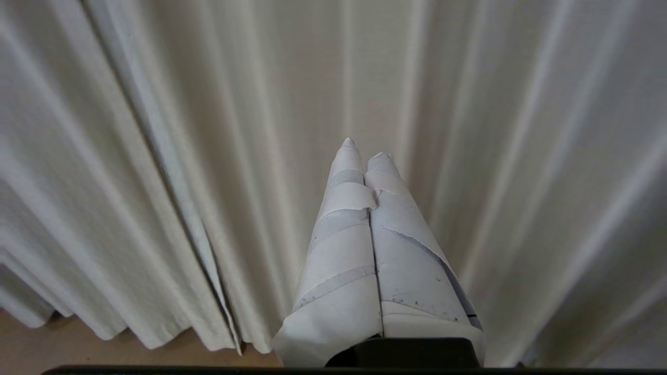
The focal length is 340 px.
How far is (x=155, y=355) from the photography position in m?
1.130

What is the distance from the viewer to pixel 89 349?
115.2 cm

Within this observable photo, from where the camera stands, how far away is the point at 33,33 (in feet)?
1.865

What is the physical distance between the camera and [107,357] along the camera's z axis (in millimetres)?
1129

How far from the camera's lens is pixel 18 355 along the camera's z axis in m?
1.155

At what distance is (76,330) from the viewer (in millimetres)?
1201

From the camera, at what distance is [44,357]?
1.142m

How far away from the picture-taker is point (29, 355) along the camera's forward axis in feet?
3.780
